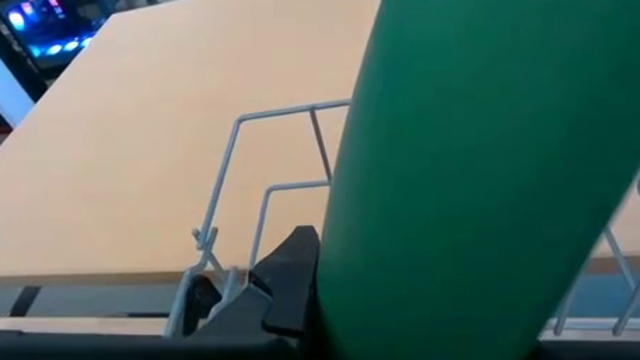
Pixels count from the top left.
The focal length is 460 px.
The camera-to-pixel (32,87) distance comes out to 148.4cm.
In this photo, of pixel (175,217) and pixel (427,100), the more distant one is pixel (175,217).
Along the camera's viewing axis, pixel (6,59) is 135.7cm out.
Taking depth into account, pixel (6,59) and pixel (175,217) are 129.3cm apart.
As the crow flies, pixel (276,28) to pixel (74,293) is 51.7cm.
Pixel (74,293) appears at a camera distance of 45.5cm.
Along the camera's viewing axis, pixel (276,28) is 75.9cm out.
